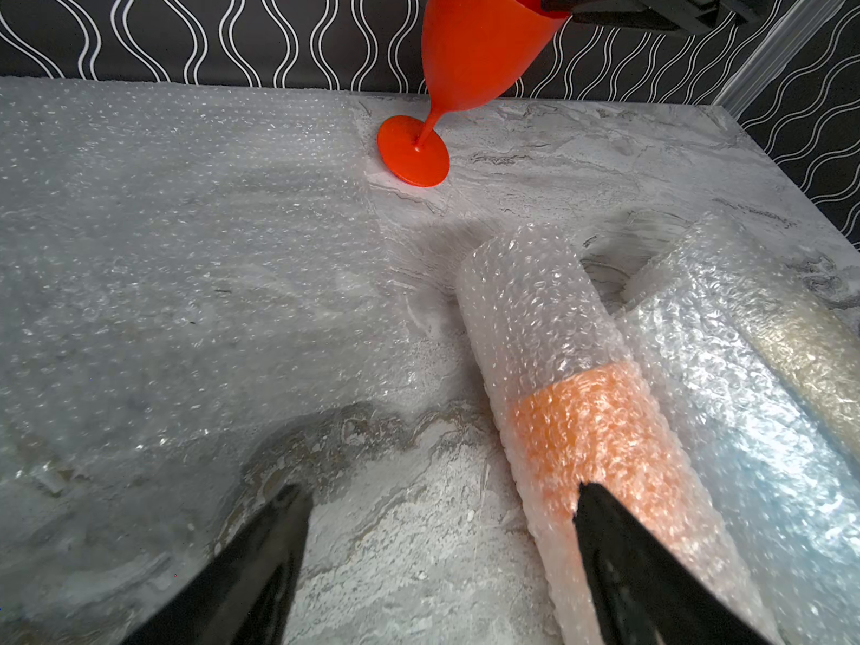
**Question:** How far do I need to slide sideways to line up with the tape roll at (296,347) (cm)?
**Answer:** Not found

